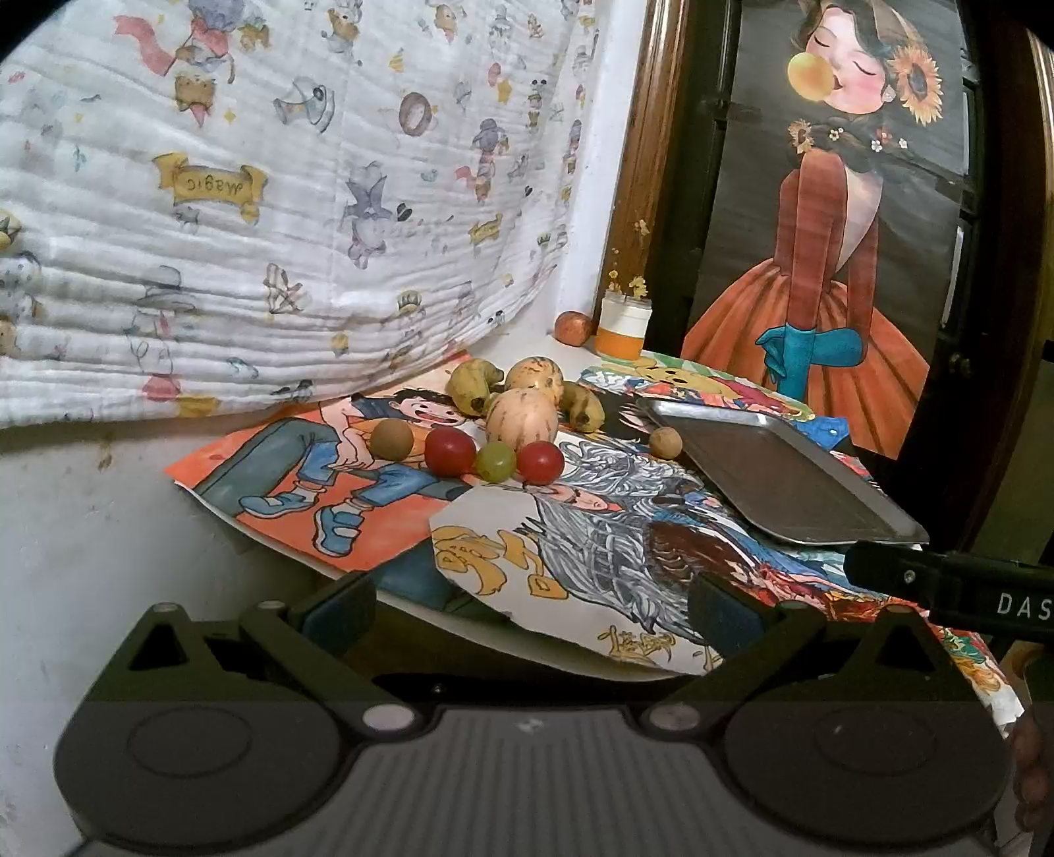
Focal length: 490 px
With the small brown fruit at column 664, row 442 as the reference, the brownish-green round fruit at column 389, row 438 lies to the left in the picture.
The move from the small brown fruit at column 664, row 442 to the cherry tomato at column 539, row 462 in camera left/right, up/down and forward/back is 4.1 in to the left, 0.6 in down and 3.3 in back.
